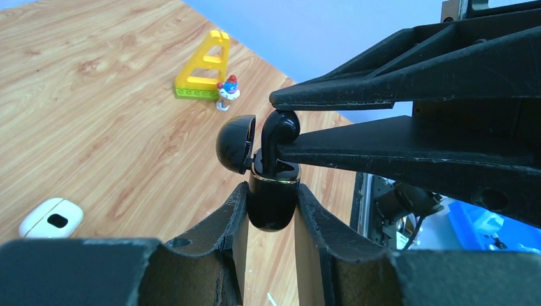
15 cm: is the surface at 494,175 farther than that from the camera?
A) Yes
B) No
B
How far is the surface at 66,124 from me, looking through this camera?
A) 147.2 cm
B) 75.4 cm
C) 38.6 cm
C
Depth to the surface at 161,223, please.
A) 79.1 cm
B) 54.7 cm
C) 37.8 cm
C
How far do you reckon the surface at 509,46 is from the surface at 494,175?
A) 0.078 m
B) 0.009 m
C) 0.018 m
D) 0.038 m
D
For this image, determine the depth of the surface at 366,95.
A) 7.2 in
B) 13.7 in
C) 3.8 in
C
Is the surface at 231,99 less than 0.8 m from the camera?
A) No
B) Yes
B
